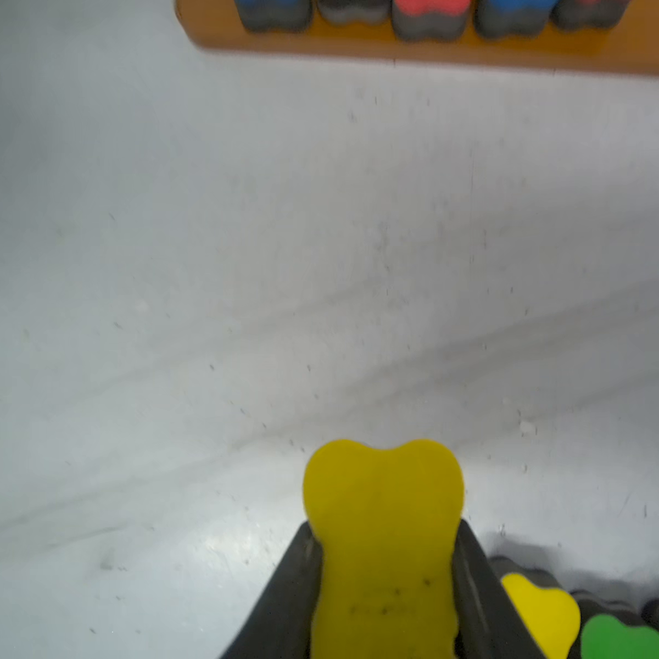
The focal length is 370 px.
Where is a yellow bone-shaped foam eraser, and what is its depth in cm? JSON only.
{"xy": [382, 500], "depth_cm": 8.4}
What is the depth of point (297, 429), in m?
0.18
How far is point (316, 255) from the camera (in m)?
0.19
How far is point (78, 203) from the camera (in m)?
0.20
